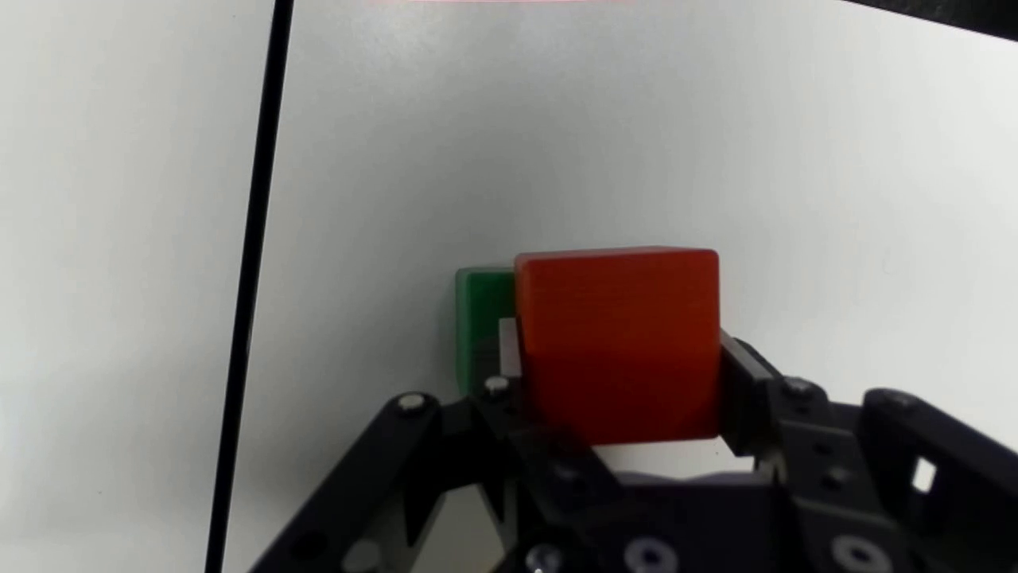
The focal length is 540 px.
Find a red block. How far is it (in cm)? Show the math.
Location: (620, 334)
Opposite edges: (521, 351), (720, 341)
Span in pixels = √((720 - 521)² + (351 - 341)²) = 199 px
Real span ≈ 5.3 cm
Distance from the camera = focal length × real span / span in pixels = 540 × 5.3 / 199 = 14.4 cm
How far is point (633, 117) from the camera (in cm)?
24.2
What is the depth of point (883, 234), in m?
0.262
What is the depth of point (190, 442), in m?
0.225
